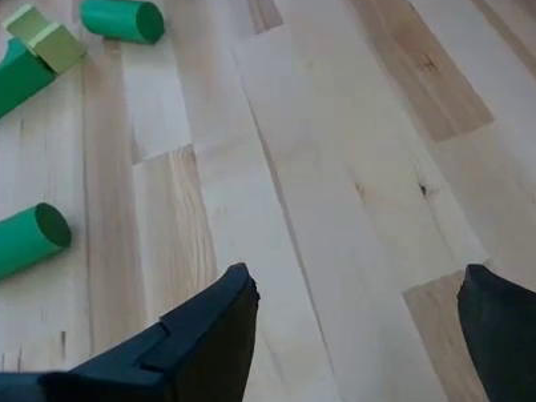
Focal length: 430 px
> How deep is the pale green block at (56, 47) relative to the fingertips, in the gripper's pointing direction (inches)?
Roughly 10.5 in ahead of the tips.
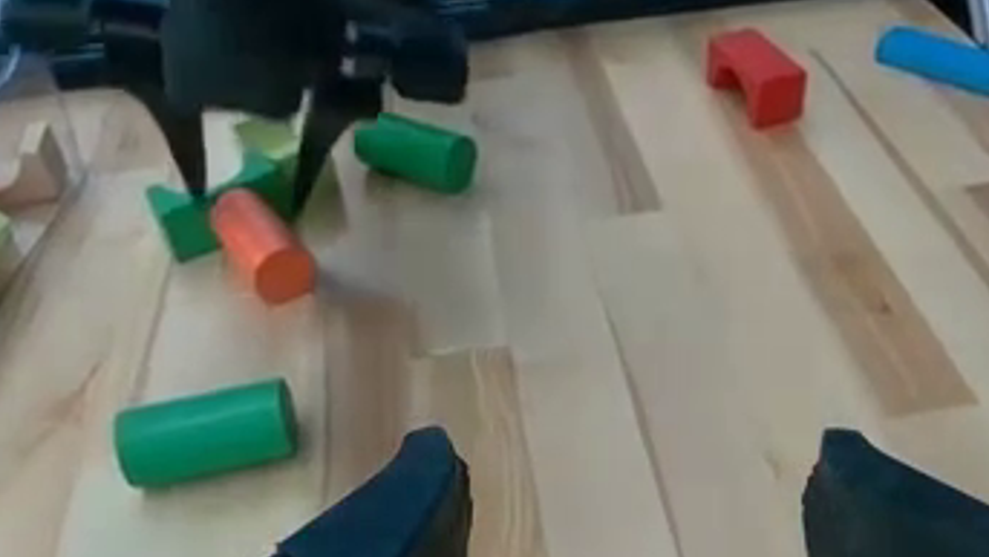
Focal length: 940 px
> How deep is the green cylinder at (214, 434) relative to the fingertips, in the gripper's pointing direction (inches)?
Roughly 8.3 in ahead of the tips.
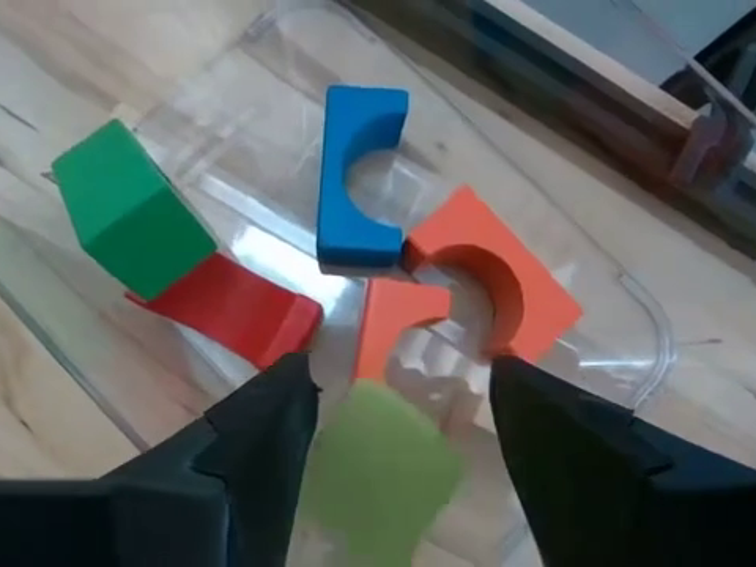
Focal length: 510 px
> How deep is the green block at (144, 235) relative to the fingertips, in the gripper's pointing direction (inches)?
Roughly 2.1 in ahead of the tips.
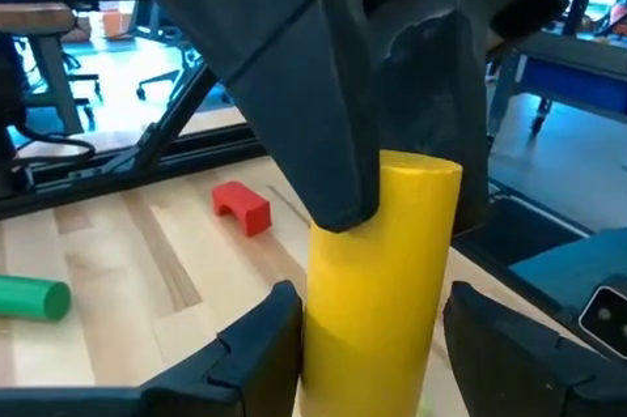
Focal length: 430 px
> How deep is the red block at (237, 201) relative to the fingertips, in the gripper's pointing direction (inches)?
Roughly 11.9 in ahead of the tips.
